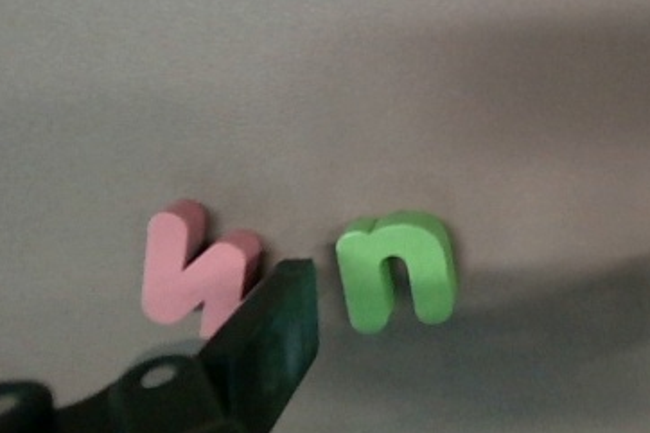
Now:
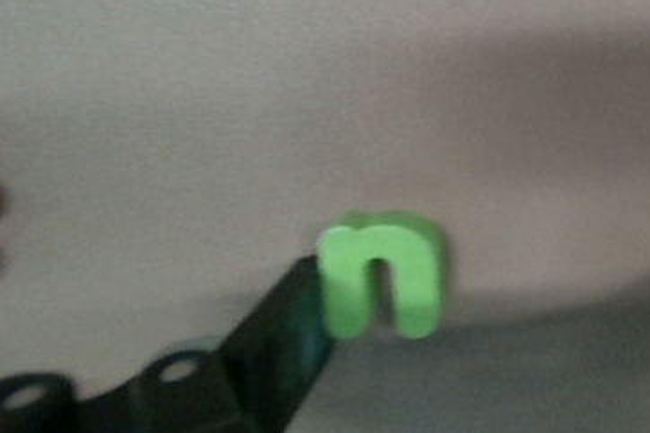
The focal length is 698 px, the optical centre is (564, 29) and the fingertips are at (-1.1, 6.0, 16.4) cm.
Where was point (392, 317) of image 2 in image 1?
[409, 308]
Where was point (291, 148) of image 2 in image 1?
[302, 143]
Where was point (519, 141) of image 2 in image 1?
[530, 128]
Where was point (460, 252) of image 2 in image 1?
[471, 241]
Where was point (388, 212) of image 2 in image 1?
[398, 205]
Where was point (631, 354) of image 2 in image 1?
[636, 330]
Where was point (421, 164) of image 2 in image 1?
[431, 155]
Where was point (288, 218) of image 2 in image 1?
[296, 212]
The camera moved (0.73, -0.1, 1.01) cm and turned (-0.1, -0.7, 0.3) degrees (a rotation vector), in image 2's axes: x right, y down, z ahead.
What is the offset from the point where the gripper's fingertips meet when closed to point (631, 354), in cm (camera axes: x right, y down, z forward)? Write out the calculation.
In image 1: (636, 330)
Lens distortion: small
Without the rotation = (636, 330) rotated by (0.1, 0.7, -0.3) degrees = (646, 329)
Parallax in y = 329 − 354 = -25 px
Pixels from centre = 329 − 29 = 300 px
Depth = (focal length × move down − pixels from centre × move ahead) ÷ parallax = (698 × (-0.1) − 300 × 1.01) ÷ (-25) = (-69.8 − 303) ÷ (-25) = -372.8 ÷ (-25) = 14.9 cm
Right of the camera = (x − centre x) × depth ÷ focal length = (631 − 564) × 14.9 ÷ 698 = 1.4 cm
Down from the camera = (y − centre y) × depth ÷ focal length = (354 − 29) × 14.9 ÷ 698 = 6.9 cm
Offset = (right, down, depth) − fingertips = (1.4, 6.9, 14.9) − (-1.1, 6.0, 16.4) = (2.5, 0.9, -1.5) cm
Would the fingertips close on that exact spot? maybe
